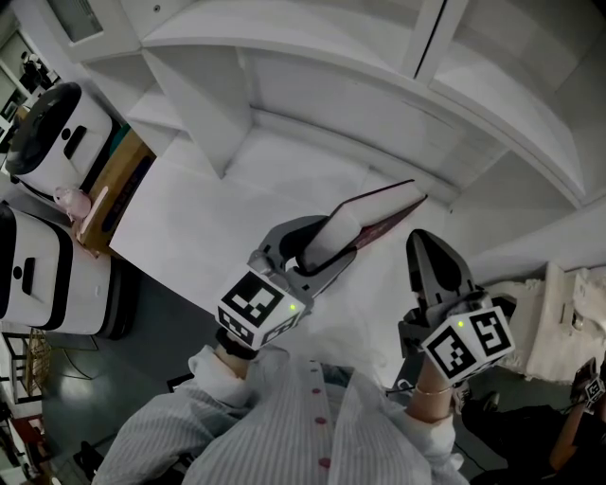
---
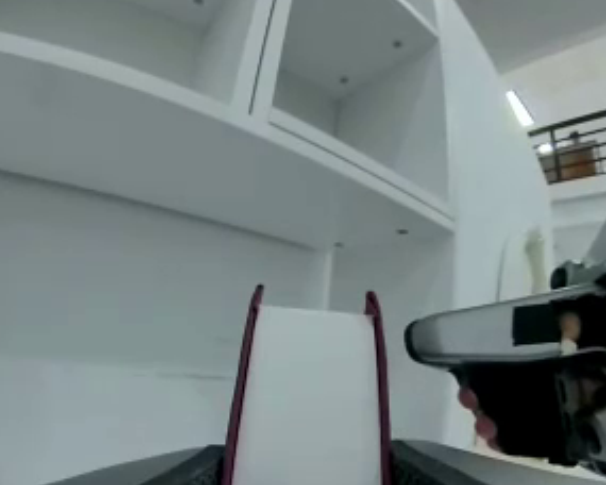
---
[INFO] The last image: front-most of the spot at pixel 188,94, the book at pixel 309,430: book at pixel 309,430
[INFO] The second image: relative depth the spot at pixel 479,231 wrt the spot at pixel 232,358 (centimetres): 53.4
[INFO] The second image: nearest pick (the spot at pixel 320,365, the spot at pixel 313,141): spot at pixel 320,365
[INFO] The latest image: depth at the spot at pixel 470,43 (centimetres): 125.5
